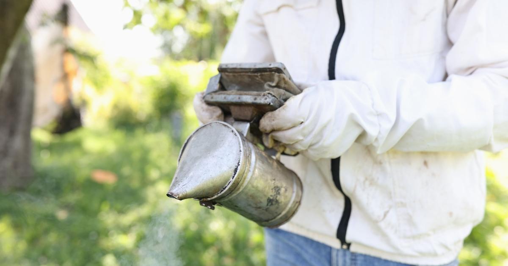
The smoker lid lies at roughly 69.1 cm from the camera.
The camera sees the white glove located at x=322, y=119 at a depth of 72.7 cm.
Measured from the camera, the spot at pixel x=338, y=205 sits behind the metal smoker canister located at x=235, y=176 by 13.6 cm.
